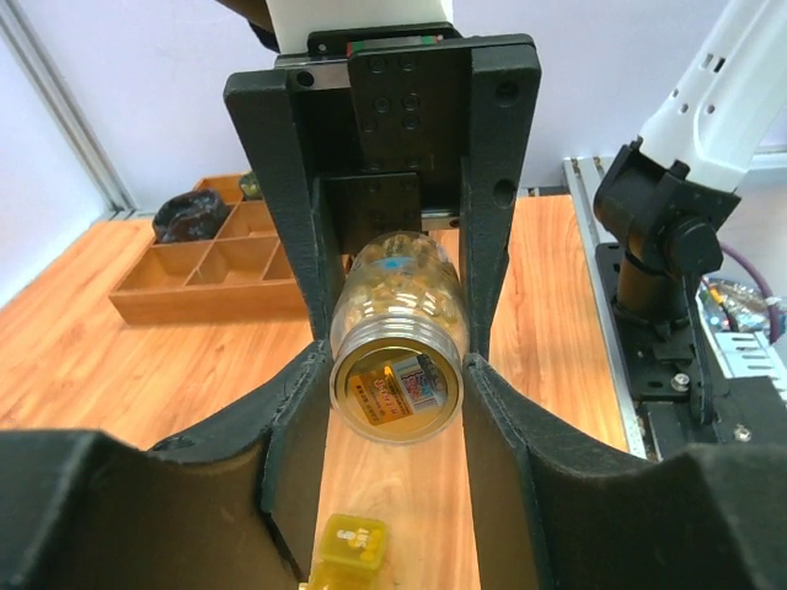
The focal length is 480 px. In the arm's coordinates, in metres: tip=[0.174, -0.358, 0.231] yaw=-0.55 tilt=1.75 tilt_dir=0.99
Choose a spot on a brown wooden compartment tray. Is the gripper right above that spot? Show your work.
Brown wooden compartment tray: pixel (214, 275)
Where the gripper would land: (398, 359)
Offset right in the image ≈ -0.252 m
Offset up in the image ≈ 0.327 m
Image right, in the arm's axes = (cos(yaw), sin(yaw)) = (cos(-0.55), sin(-0.55)) = (0.853, -0.523)
Image up, in the arm's axes = (-sin(yaw), cos(yaw)) = (0.523, 0.853)
Move = offset right × image right + offset up × image up = -0.252 × (0.853, -0.523) + 0.327 × (0.523, 0.853) = (-0.044, 0.411) m
Target = tip + move = (0.174, -0.358) + (-0.044, 0.411) = (0.130, 0.053) m
Distance to move = √((-0.044)² + 0.411²) = 0.413 m
Lined up (within 0.02 m)? 0.413 ≥ 0.02, so no
